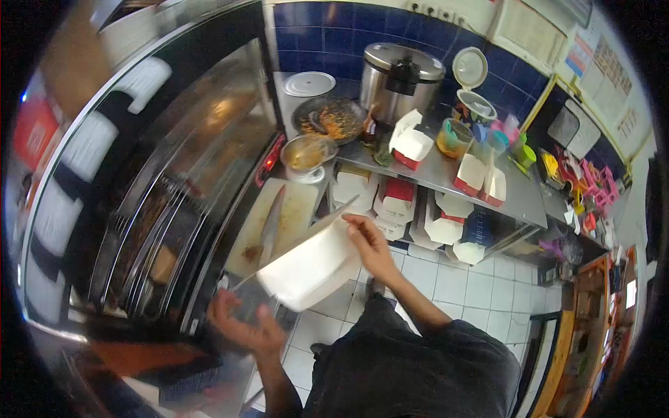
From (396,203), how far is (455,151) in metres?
0.611

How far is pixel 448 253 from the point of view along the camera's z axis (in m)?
1.417

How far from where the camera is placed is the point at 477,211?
1266mm

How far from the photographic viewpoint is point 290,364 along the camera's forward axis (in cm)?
115.6

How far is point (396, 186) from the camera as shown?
55.25 inches

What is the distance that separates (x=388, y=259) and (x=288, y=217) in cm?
45.3

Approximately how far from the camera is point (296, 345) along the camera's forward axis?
121.2 centimetres

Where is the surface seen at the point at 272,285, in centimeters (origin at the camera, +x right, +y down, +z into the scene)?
(-11.9, 14.8, 37.8)

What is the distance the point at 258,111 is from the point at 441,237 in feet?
4.090

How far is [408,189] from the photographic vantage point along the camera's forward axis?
4.469 ft

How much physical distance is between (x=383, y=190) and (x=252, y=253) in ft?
3.381

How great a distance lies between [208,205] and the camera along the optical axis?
1.870ft

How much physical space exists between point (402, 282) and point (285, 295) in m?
0.222

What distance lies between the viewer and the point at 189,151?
0.499 m

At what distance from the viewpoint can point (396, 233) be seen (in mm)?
1487

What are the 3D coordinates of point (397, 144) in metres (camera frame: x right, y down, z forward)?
(0.248, -0.257, 0.817)

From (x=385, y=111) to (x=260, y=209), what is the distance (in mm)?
720

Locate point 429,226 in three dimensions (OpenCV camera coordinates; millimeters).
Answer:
(583, 116, 1237)
